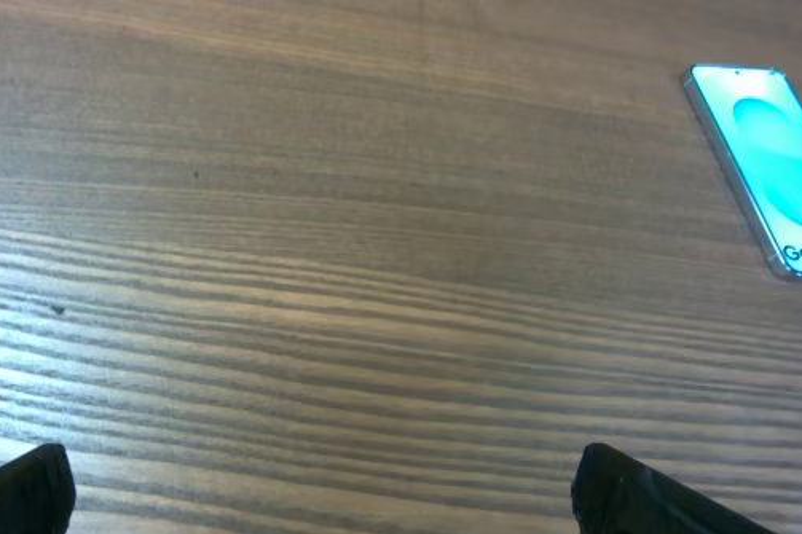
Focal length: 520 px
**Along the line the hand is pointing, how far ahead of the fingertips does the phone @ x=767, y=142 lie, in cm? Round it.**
About 23 centimeters.

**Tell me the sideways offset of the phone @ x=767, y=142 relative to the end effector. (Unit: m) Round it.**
Approximately 0.26 meters to the right.

